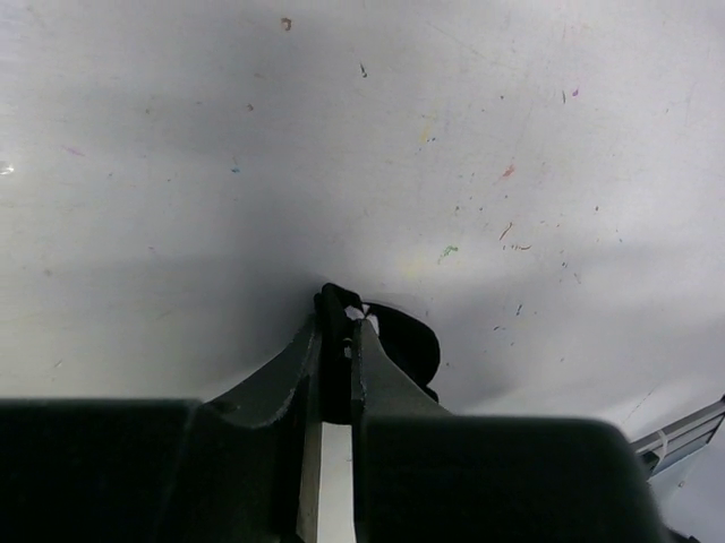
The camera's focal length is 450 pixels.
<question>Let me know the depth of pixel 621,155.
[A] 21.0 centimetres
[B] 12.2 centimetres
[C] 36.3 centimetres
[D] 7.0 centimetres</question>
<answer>A</answer>
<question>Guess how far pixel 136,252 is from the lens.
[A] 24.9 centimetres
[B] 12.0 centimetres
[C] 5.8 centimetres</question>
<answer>B</answer>
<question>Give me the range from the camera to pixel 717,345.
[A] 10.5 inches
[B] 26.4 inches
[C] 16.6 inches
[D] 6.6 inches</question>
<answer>C</answer>
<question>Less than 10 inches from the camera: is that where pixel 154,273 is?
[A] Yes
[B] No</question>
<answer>A</answer>
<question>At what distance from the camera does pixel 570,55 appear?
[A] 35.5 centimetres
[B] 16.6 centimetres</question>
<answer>B</answer>
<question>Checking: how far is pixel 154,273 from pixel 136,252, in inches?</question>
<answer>0.3 inches</answer>
